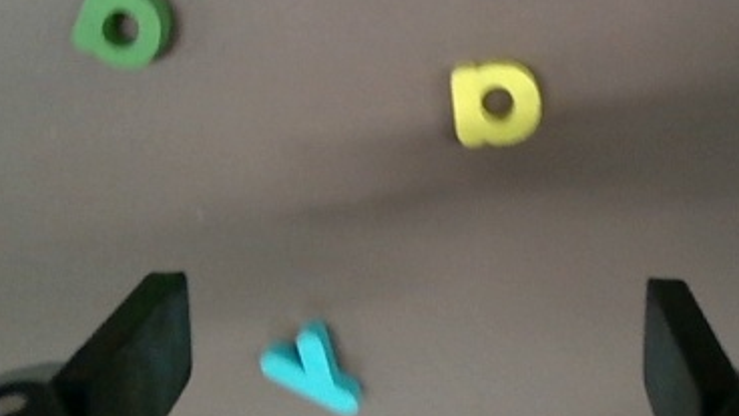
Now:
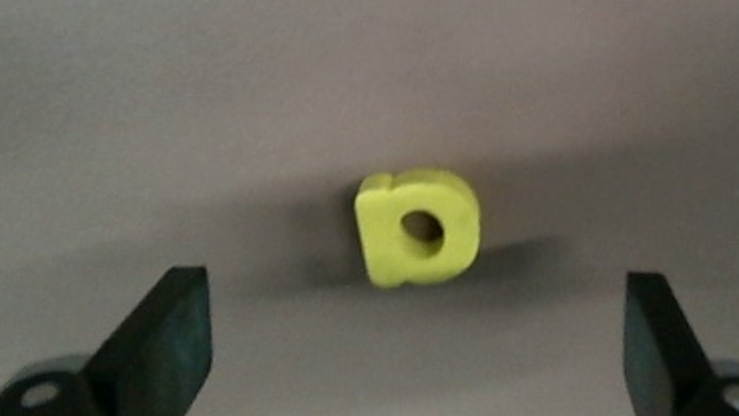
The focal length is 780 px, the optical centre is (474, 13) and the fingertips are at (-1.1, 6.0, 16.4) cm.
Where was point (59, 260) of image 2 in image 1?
[226, 123]
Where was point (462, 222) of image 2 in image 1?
[528, 97]
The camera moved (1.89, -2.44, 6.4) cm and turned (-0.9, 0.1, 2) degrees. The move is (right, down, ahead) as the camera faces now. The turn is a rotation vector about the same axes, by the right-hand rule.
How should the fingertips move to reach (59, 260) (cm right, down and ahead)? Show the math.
Match in image 1: (226, 123)
Lens distortion: small
Without the rotation = (226, 123) rotated by (0.9, -0.1, -2) degrees = (229, 119)
Disparity in x = 229 - 59 = 170 px
Pixels from centre = 229 - 474 = -245 px
Depth = (focal length * move right - pixels from centre * move ahead) / disparity = (780 * 1.89 - (-245) * 6.4) / 170 = (1474.2 - (-1568)) / 170 = 3042.2 / 170 = 17.9 cm
Right of the camera ≈ -9.7 cm
Down from the camera ≈ 5.7 cm
From the fingertips = (right, down, depth) - fingertips = (-9.7, 5.7, 17.9) - (-1.1, 6.0, 16.4) = (-8.6, -0.3, 1.5) cm
Between the fingers? no
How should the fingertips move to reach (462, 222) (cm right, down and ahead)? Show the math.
Match in image 1: (528, 97)
Lens distortion: small
Without the rotation = (528, 97) rotated by (0.9, -0.1, -2) degrees = (529, 83)
Disparity in y = 83 - 222 = -139 px
Pixels from centre = 83 - 13 = 70 px
Depth = (focal length * move down - pixels from centre * move ahead) / disparity = (780 * (-2.44) - 70 * 6.4) / (-139) = (-1903.2 - 448) / (-139) = -2351.2 / (-139) = 16.9 cm
Right of the camera = (x - centre x) * depth / focal length = (462 - 474) * 16.9 / 780 = -0.3 cm
Down from the camera = (y - centre y) * depth / focal length = (222 - 13) * 16.9 / 780 = 4.5 cm
From the fingertips = (right, down, depth) - fingertips = (-0.3, 4.5, 16.9) - (-1.1, 6.0, 16.4) = (0.8, -1.5, 0.5) cm
Between the fingers? maybe
